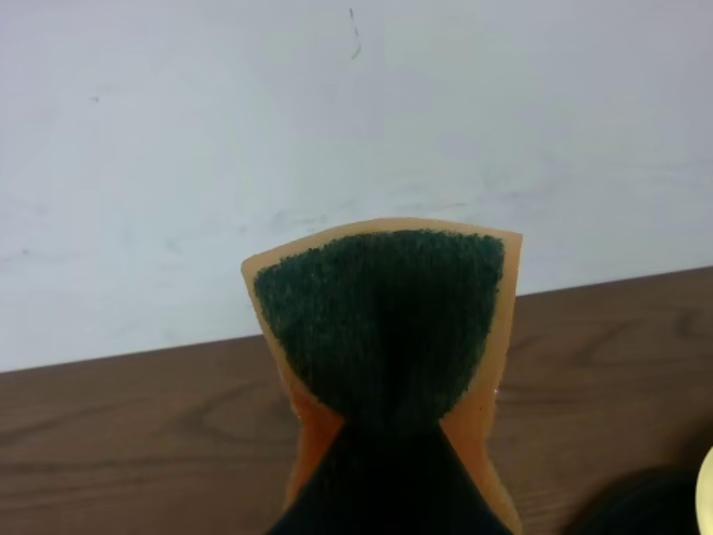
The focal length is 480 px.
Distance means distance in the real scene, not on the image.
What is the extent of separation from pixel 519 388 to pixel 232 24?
16.01 inches

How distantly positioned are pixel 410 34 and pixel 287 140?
13.0 centimetres

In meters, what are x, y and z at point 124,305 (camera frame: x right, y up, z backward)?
(-0.229, -0.038, -0.492)

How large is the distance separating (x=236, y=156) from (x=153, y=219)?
9.6 centimetres

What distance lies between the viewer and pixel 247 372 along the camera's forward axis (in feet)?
1.660

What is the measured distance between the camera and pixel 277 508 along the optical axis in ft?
1.297

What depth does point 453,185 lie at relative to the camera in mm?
460

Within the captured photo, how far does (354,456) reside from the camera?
0.243 ft

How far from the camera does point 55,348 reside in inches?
20.24

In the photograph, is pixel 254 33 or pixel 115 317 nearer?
pixel 254 33

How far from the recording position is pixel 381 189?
45.2 centimetres

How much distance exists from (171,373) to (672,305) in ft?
1.873

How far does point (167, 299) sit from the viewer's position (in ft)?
1.627

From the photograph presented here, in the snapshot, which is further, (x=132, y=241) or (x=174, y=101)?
(x=132, y=241)

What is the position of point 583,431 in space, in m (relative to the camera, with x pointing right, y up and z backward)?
(0.209, -0.152, -0.429)

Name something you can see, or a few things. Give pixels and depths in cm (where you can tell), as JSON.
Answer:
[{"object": "orange sponge", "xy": [385, 321]}, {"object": "white wall", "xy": [354, 121], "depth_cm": 40.9}]

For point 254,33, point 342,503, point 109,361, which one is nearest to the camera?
point 342,503

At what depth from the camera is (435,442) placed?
7.8 cm
